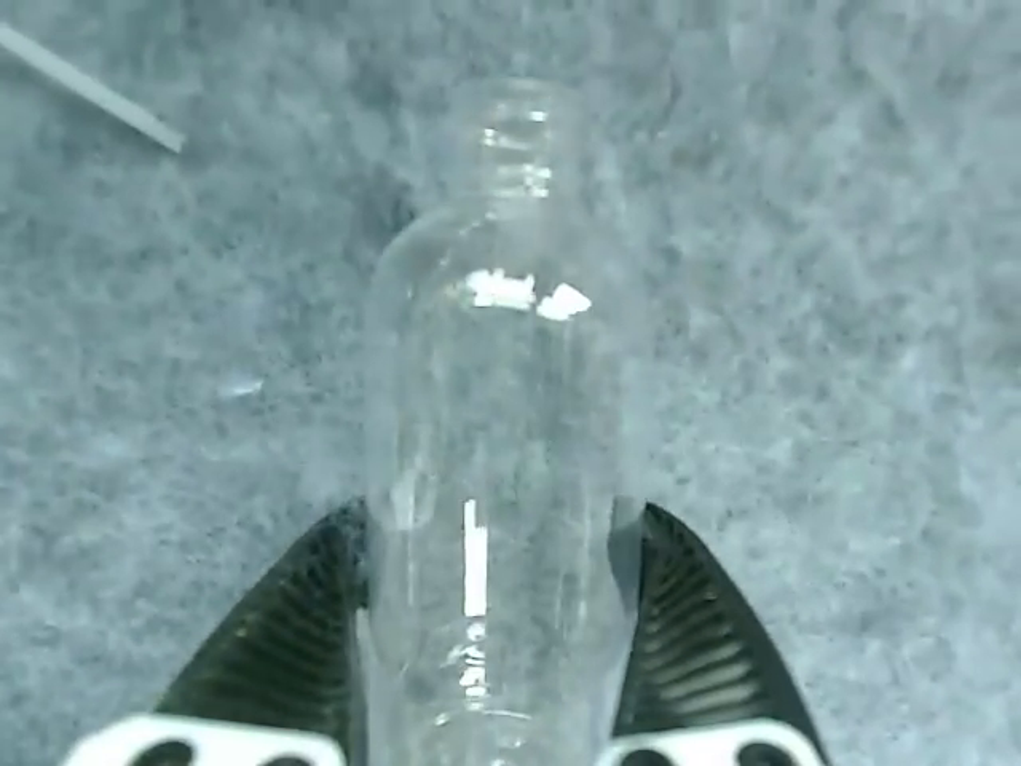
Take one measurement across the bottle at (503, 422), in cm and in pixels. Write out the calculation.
True size ≈ 4.4 cm
Endpoints: (367, 422), (629, 422)
Size in pixels = 629 - 367 = 262 px
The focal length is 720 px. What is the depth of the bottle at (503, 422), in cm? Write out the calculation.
Distance from the camera = focal length × true size / size in pixels = 720 × 4.4 / 262 = 12.1 cm
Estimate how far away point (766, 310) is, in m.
0.121
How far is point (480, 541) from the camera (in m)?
0.119
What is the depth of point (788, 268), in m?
0.120
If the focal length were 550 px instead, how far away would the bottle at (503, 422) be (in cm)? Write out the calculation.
Distance from the camera = focal length × true size / size in pixels = 550 × 4.4 / 262 = 9.2 cm
